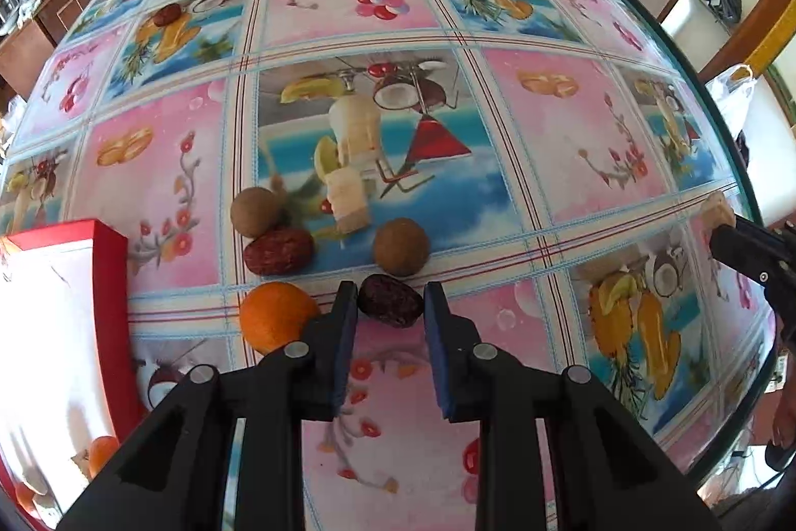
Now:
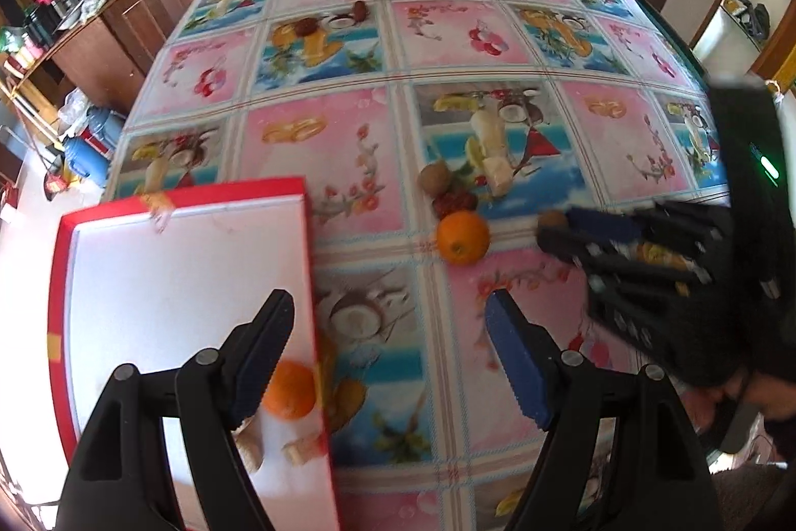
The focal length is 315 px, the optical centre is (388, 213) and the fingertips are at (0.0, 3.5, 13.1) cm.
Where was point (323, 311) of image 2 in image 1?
[142, 382]
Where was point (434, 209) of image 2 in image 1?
[245, 258]
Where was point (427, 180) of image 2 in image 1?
[237, 214]
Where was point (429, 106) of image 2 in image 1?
[274, 98]
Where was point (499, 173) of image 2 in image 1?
[342, 198]
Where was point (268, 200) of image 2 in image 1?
[72, 246]
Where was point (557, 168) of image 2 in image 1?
[462, 176]
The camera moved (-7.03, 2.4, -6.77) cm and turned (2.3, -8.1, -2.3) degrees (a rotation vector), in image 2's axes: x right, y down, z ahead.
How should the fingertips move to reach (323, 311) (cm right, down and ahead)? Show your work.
In image 1: (142, 382)
Lens distortion: too large to triangulate
Depth ≈ 18.3 cm
Right of the camera ≈ -3.9 cm
Down from the camera ≈ 6.0 cm
Offset = (right, down, depth) - fingertips = (-3.9, 6.0, 18.3) - (0.0, 3.5, 13.1) = (-3.9, 2.5, 5.2) cm
Is that point where the fingertips would close? no
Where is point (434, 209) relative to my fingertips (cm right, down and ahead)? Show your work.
In image 1: (245, 258)
Lens distortion: small
Without the rotation = (245, 258) rotated by (-2.3, 8.1, 2.3) degrees = (293, 264)
Shift in x = 293 - 434 = -141 px
Pixels from centre = 293 - 388 = -95 px
Depth = (focal length · move right - pixels from centre · move ahead) / shift = (315 · (-7.03) - (-95) · (-6.77)) / (-141) = (-2214.45 - 643.15) / (-141) = -2857.6 / (-141) = 20.3 cm
Right of the camera = (x - centre x) · depth / focal length = (434 - 388) · 20.3 / 315 = 3.0 cm
Down from the camera = (y - centre y) · depth / focal length = (209 - 213) · 20.3 / 315 = -0.3 cm
Offset = (right, down, depth) - fingertips = (3.0, -0.3, 20.3) - (0.0, 3.5, 13.1) = (3.0, -3.8, 7.2) cm
Is that point where the fingertips would close? no
